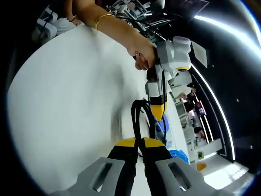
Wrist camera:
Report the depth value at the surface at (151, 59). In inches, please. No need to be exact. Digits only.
7
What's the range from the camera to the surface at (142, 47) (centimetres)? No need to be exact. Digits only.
16
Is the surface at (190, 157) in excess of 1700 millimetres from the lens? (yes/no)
Yes
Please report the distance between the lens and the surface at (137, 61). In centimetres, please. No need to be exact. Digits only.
20
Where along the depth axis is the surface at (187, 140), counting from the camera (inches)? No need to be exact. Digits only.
93
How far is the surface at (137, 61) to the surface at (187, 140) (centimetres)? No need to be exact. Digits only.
310
